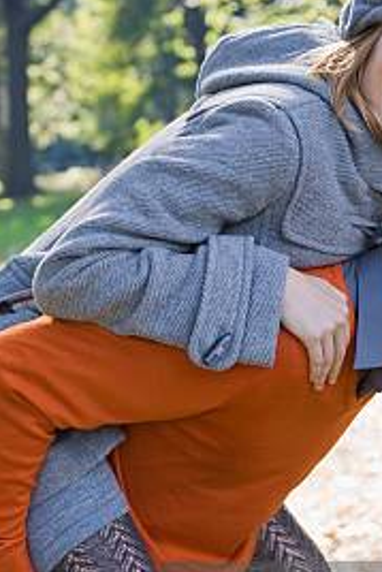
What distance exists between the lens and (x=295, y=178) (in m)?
2.72

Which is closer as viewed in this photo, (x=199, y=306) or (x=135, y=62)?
(x=199, y=306)

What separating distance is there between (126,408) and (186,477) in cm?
22

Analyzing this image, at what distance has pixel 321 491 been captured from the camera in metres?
9.03

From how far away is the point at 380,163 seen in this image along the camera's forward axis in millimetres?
2794

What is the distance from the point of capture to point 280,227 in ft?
9.09

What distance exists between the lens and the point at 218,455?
2.83 metres

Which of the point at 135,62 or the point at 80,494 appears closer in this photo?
the point at 80,494

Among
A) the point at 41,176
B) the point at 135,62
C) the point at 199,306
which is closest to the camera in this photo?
the point at 199,306

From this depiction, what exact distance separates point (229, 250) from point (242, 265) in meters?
0.03

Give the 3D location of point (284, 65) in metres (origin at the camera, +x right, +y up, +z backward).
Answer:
(0.16, 0.38, -2.98)

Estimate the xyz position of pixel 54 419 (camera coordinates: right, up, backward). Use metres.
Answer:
(-0.21, -0.21, -2.67)

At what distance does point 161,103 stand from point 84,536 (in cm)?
4209

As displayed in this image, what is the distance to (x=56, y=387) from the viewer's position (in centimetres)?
267

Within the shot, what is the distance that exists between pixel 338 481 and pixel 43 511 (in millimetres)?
6544

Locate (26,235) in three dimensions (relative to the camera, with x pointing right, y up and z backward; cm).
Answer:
(-272, 82, -2890)

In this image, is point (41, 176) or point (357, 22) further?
point (41, 176)

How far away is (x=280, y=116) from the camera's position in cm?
270

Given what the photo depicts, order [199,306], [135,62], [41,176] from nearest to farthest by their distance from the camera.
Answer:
1. [199,306]
2. [135,62]
3. [41,176]

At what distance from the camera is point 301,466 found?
115 inches

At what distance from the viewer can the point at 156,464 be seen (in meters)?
2.87

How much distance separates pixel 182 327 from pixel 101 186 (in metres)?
0.29

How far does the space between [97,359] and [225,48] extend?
76 centimetres
